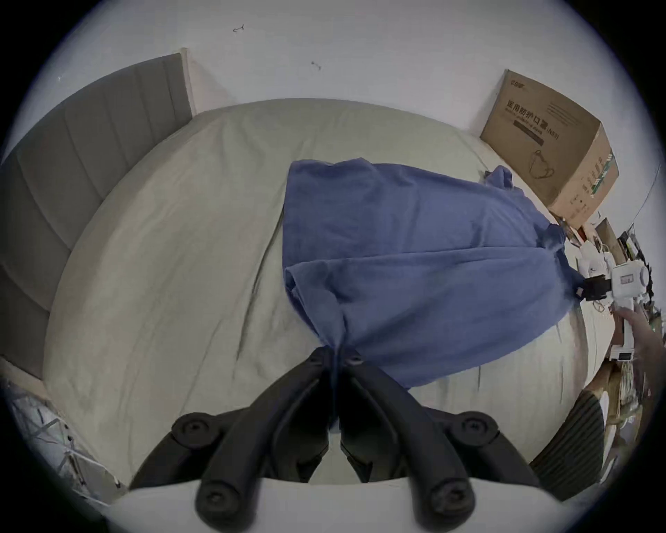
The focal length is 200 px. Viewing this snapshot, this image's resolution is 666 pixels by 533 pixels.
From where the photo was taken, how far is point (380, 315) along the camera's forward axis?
0.166 m

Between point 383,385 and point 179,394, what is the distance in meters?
0.185

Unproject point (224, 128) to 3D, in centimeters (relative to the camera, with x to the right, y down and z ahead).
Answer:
(-31.9, -40.6, 42.5)

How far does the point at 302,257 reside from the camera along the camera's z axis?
20.5 cm

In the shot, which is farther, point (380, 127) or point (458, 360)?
point (380, 127)

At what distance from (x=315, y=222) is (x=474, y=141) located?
0.972 metres

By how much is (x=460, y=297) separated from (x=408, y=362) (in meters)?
0.095

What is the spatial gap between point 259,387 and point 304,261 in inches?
5.02

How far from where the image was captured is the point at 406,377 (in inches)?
5.91

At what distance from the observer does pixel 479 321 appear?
0.176 m

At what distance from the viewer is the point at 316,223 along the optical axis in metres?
0.232

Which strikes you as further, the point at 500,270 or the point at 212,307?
the point at 500,270

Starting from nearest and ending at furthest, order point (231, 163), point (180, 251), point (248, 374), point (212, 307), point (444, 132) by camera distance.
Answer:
point (248, 374)
point (212, 307)
point (180, 251)
point (231, 163)
point (444, 132)

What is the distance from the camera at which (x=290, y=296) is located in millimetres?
175

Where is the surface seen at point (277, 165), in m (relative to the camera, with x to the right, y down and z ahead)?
(-0.095, -0.175, 0.302)

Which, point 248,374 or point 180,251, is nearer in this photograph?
point 248,374

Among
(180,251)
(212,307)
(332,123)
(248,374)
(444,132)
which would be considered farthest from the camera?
(444,132)

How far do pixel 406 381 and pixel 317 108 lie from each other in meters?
0.789

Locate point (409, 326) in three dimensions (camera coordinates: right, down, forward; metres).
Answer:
(0.070, 0.055, 0.168)

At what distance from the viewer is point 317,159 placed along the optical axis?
321mm

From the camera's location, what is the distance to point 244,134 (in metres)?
0.387

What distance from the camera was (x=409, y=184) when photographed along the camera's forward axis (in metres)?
0.280

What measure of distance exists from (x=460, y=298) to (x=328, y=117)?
585 mm
